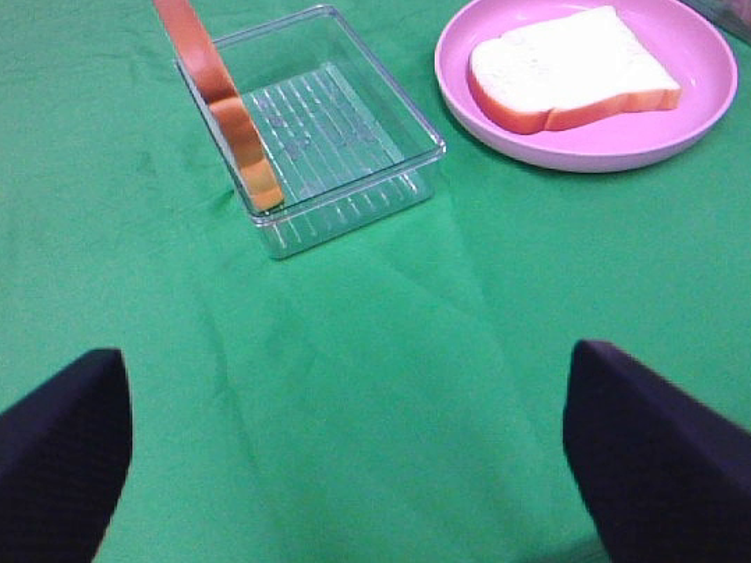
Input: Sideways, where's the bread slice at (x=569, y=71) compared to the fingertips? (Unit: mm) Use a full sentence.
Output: Compared with the fingertips, the bread slice at (x=569, y=71) sits off to the side by 170 mm to the right.
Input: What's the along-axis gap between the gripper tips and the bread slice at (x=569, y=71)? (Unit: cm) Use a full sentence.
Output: Measured along the approach axis, the fingertips are short of the bread slice at (x=569, y=71) by 40.7 cm.
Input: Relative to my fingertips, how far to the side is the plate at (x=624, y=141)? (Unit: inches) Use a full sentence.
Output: The left/right gap between the gripper fingers and the plate at (x=624, y=141) measures 7.9 in to the right.
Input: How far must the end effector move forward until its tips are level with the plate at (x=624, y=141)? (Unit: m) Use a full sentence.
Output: The gripper's remaining advance to be level with the plate at (x=624, y=141) is 0.366 m.
